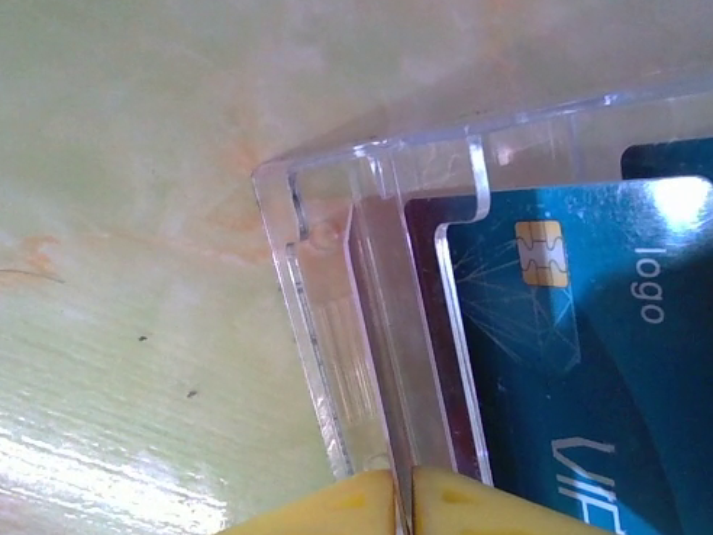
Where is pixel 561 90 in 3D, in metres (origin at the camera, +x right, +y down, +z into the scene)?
(0.050, -0.043, 0.136)

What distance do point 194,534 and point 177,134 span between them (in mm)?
95

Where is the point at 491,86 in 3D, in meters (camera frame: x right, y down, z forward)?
(0.032, -0.043, 0.132)

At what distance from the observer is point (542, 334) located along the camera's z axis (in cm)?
8.4

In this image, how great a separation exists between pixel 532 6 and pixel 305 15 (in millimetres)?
54

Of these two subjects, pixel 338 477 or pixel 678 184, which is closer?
pixel 678 184

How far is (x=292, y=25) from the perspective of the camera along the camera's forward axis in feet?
0.399

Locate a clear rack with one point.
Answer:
(332,300)

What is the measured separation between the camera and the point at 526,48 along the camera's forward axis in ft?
0.433

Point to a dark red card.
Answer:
[428, 316]

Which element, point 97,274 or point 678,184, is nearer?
point 678,184

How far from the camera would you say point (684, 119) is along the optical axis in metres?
0.139

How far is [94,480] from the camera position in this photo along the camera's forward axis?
5.19 inches

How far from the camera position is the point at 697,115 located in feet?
0.457

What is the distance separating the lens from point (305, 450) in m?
0.140

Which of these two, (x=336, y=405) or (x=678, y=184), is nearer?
(x=678, y=184)

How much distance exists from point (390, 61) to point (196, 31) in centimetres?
4.2

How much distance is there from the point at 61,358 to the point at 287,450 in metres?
0.055

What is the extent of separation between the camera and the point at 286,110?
0.409 feet
